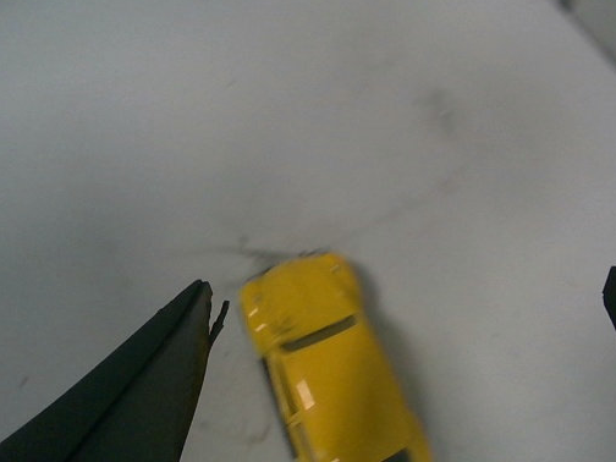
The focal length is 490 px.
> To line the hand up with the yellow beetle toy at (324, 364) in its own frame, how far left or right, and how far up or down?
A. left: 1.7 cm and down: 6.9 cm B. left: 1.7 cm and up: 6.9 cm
A
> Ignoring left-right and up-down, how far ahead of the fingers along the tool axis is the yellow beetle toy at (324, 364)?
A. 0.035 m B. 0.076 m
A
